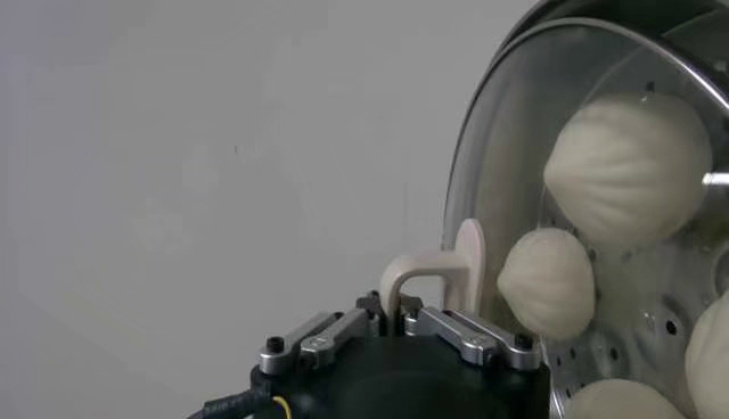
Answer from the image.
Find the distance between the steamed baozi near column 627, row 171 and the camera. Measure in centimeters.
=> Close to 16.1 centimeters.
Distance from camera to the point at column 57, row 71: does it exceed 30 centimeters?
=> Yes
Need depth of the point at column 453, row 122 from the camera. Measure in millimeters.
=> The camera is 473 millimeters from the point at column 453, row 122.
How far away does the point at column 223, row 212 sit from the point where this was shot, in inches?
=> 19.0 inches, roughly.
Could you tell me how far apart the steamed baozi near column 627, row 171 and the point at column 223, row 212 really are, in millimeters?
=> Roughly 440 millimeters in a straight line.
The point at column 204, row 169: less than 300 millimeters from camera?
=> No
